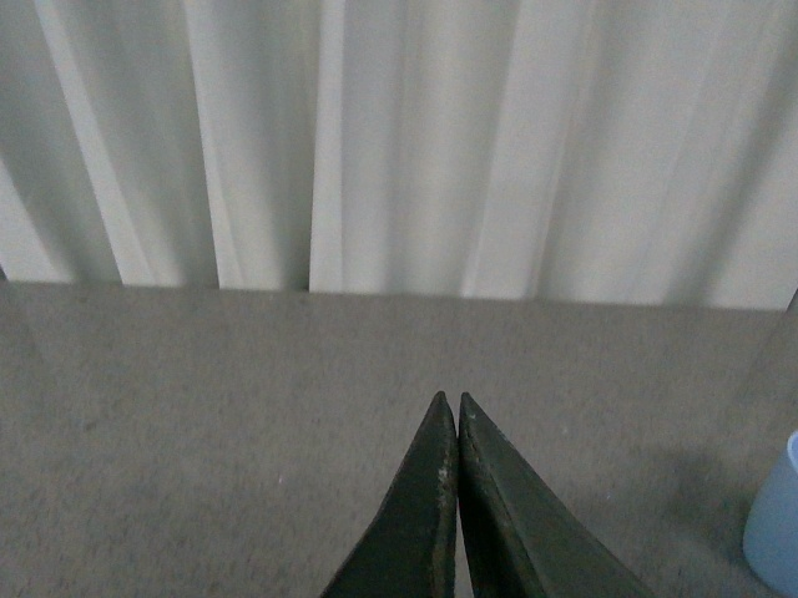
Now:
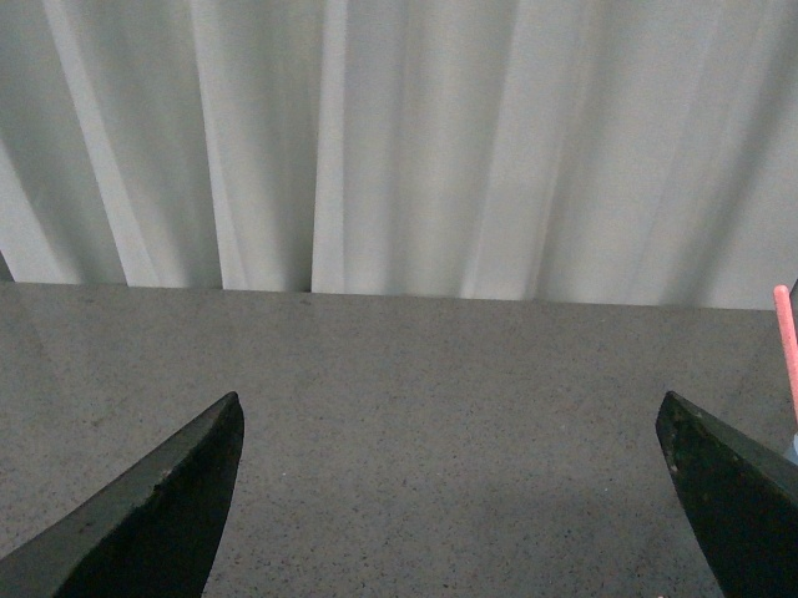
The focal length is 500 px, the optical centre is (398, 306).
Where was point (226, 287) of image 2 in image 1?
[222, 286]
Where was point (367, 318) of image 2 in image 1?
[365, 318]
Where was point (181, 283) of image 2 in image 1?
[176, 282]
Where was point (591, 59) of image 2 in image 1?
[595, 55]
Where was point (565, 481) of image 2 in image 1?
[567, 487]
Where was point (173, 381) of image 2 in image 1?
[168, 383]
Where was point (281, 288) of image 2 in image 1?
[278, 287]
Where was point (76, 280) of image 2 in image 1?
[70, 279]
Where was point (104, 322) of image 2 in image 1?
[98, 322]
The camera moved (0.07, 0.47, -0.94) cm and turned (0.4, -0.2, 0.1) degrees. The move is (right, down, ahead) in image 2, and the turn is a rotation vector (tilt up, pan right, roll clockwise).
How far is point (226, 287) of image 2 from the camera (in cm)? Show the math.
Match in image 1: (222, 286)
Lens distortion: small
Corrected for the turn = (222, 286) rotated by (-0.4, 0.2, -0.1) degrees = (224, 290)
Disparity in y = 290 - 287 = 3 px, too small to triangulate
Depth by eye ≈ 68.7 cm
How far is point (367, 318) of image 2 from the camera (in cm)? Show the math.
Match in image 1: (365, 318)
Lens distortion: small
Corrected for the turn = (365, 318) rotated by (-0.4, 0.2, -0.1) degrees = (367, 322)
Disparity in y = 322 - 318 = 4 px, too small to triangulate
Depth by eye ≈ 63.3 cm
